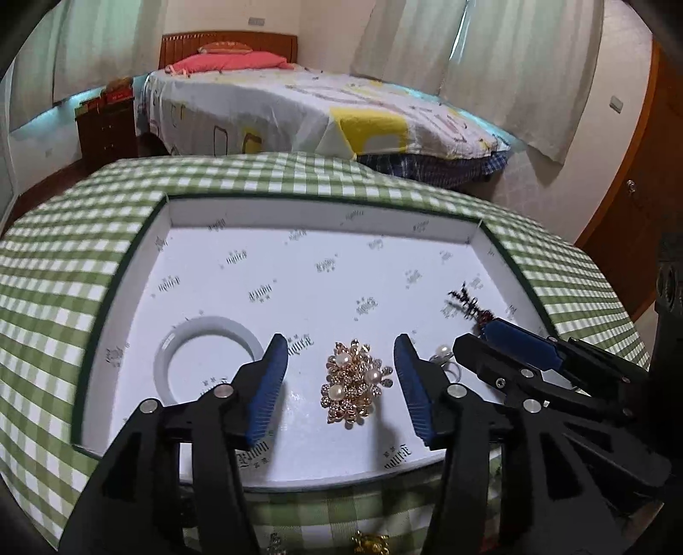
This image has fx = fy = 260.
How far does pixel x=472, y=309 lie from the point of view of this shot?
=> 8.0 inches.
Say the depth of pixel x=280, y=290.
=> Estimated at 7.3 inches.
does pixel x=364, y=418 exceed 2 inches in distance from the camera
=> Yes
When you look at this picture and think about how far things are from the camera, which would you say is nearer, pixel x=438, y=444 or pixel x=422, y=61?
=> Pixel x=438, y=444 is in front.
